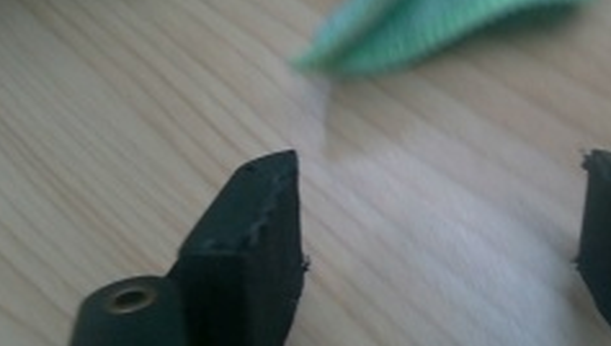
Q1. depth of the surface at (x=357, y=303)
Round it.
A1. approx. 0.12 metres

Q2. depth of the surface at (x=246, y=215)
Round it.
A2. approx. 0.08 metres

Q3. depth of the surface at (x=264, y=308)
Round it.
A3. approx. 0.08 metres

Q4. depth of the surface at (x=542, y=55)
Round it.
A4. approx. 0.13 metres

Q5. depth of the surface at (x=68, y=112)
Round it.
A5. approx. 0.16 metres

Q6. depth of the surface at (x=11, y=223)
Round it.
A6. approx. 0.15 metres

